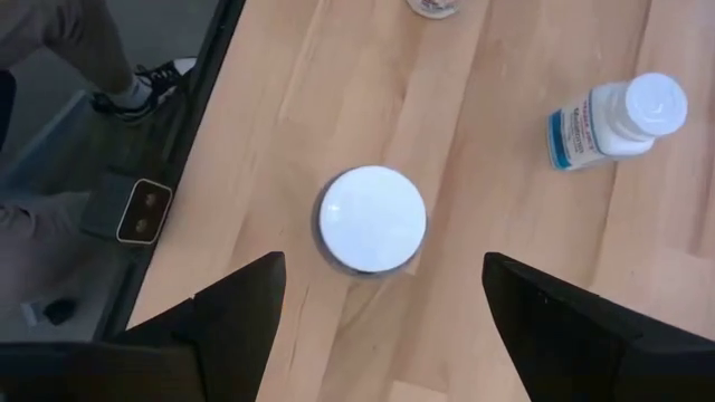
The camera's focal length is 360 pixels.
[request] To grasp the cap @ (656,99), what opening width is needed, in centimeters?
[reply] Roughly 3.6cm.
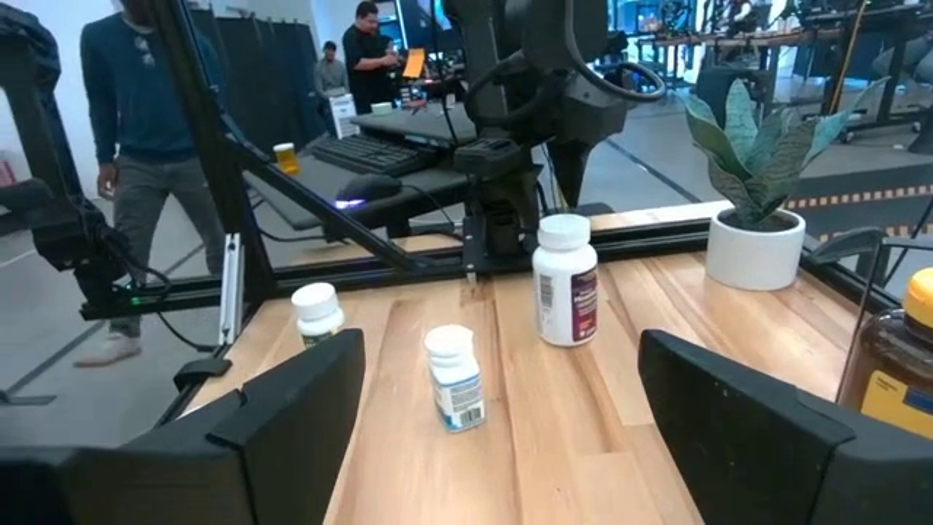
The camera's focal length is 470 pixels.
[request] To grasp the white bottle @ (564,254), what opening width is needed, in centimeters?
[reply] Roughly 6.2cm.
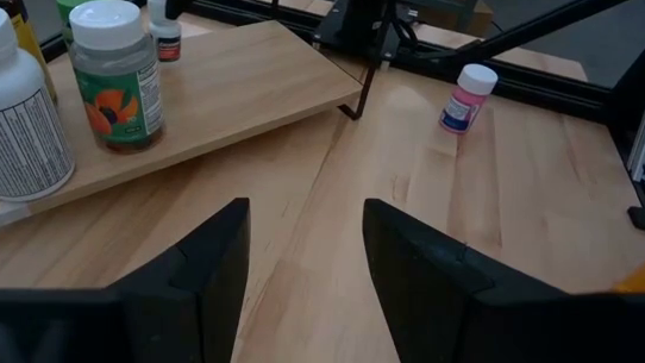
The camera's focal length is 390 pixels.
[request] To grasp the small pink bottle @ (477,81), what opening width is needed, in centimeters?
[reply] Roughly 3.5cm.
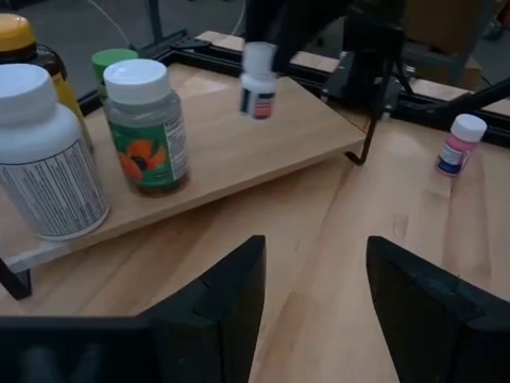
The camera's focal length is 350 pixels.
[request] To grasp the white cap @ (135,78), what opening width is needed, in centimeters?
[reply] Roughly 4.7cm.
